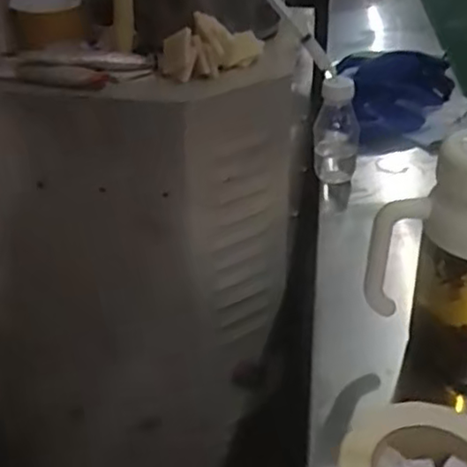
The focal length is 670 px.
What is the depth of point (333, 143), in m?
0.849
